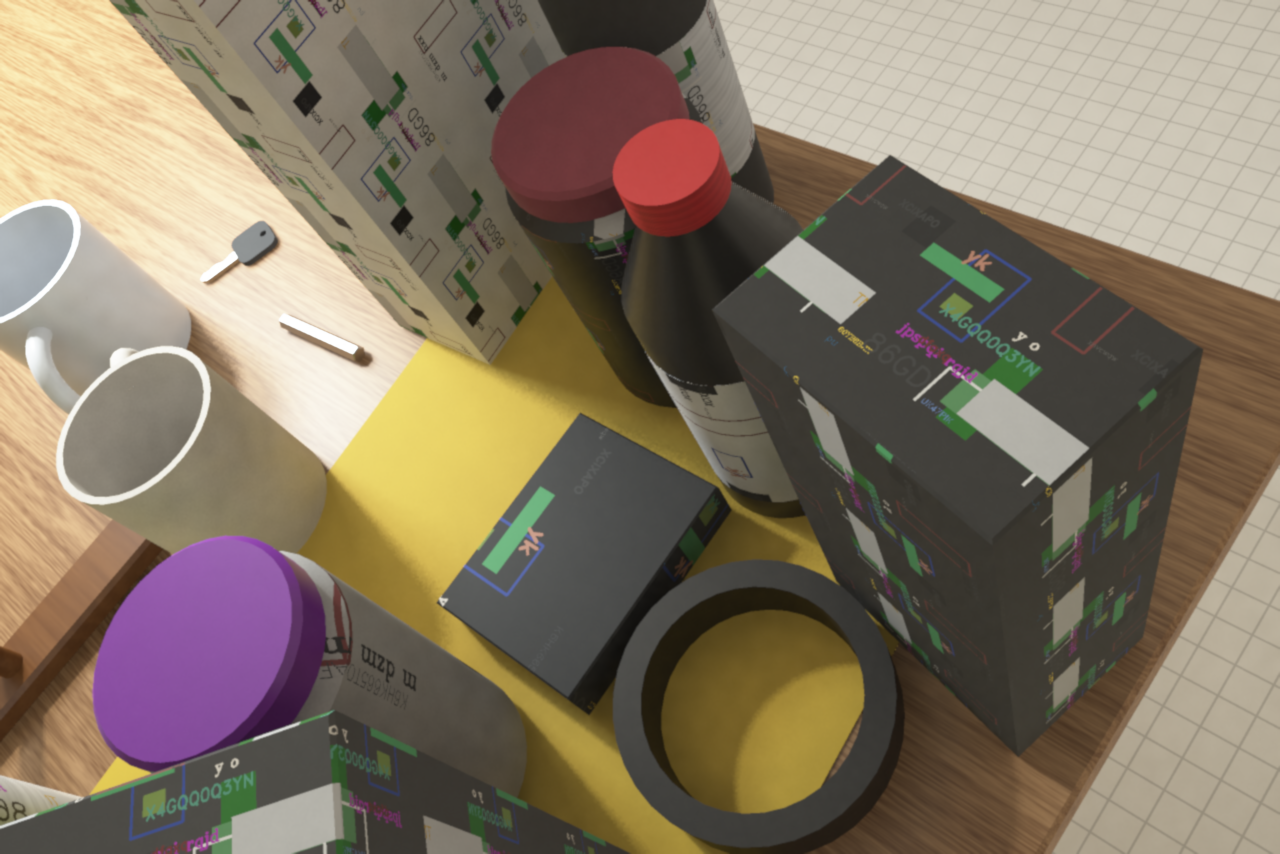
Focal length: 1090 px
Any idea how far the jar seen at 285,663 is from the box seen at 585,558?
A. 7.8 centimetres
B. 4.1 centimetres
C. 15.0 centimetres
C
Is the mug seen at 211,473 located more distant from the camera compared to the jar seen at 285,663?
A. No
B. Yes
B
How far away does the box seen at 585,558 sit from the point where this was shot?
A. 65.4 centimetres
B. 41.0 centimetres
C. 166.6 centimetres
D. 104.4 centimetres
B
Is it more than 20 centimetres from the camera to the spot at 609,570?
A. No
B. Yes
B
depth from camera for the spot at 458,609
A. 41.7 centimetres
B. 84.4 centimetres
A
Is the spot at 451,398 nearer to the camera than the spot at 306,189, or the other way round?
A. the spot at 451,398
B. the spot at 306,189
B
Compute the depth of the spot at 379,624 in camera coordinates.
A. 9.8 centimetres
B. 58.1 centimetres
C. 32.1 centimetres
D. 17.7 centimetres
C
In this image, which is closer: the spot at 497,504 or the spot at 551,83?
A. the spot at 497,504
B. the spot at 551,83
B
